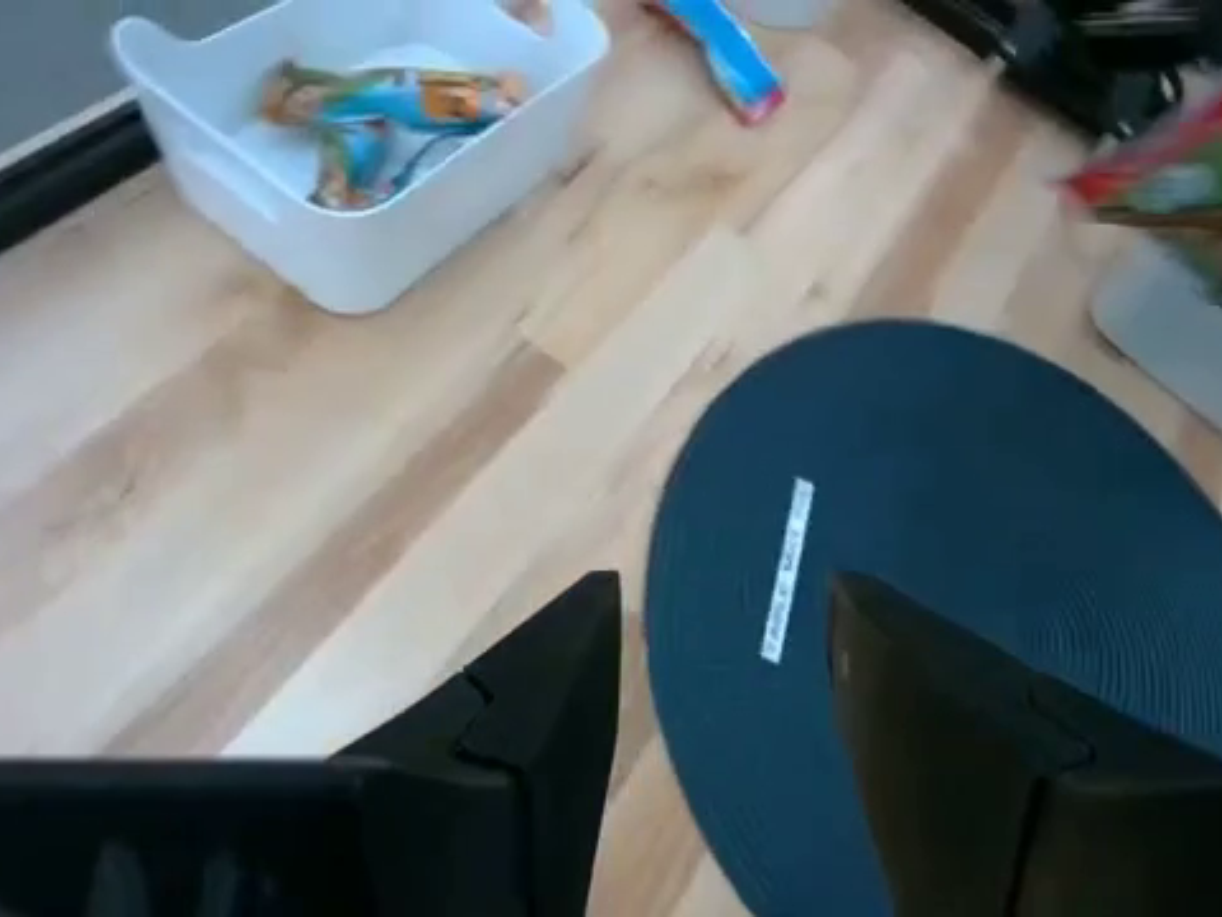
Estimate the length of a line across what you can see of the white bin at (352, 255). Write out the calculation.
Real span ≈ 19.7 cm
Opposite edges: (164, 156), (566, 156)
Span in pixels = 566 − 164 = 402 px
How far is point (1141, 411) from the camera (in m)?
0.527
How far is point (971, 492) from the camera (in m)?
0.456
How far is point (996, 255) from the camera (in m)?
0.555
